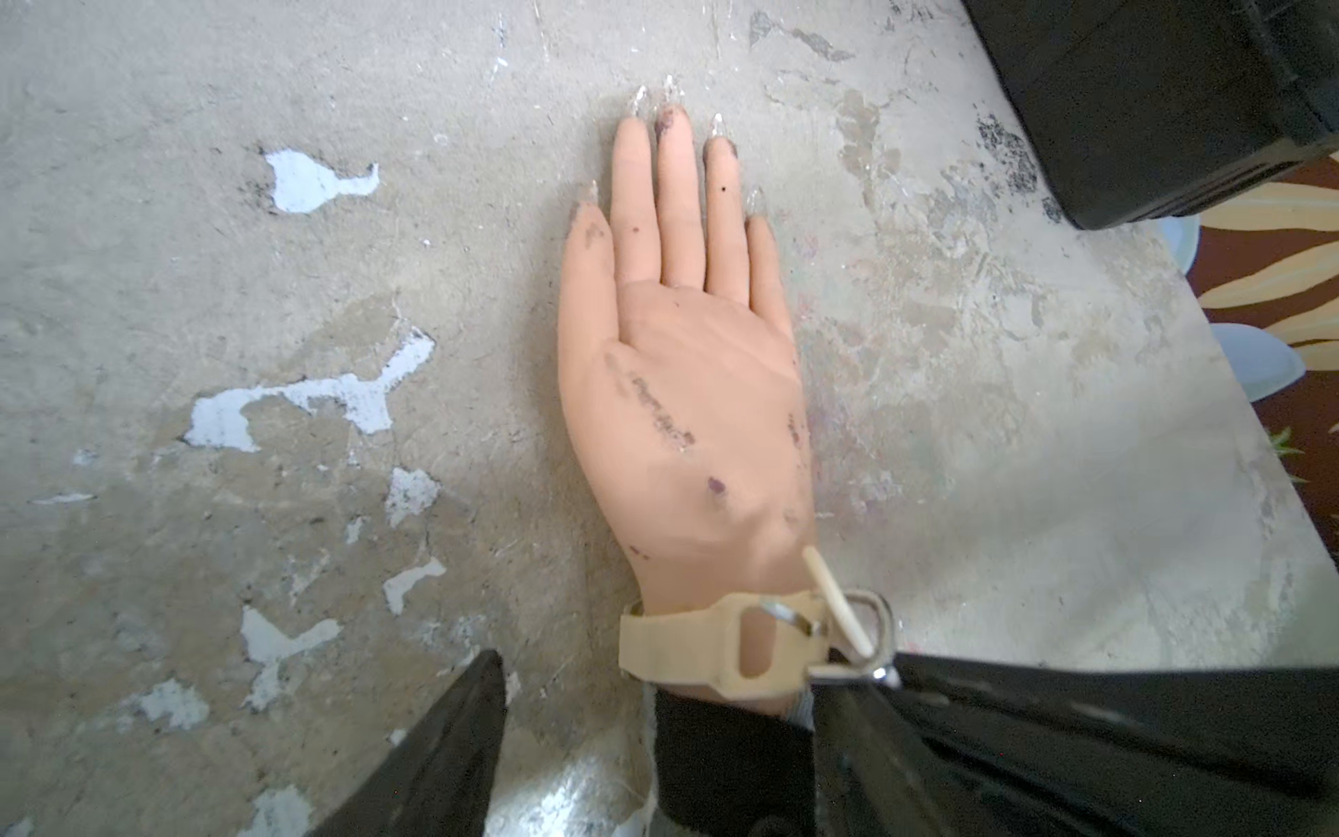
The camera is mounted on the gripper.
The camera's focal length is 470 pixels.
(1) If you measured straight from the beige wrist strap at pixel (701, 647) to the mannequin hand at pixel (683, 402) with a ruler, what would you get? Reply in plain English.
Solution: 5.8 centimeters or so.
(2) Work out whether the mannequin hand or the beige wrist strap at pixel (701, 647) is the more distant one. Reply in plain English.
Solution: The mannequin hand sits farther back.
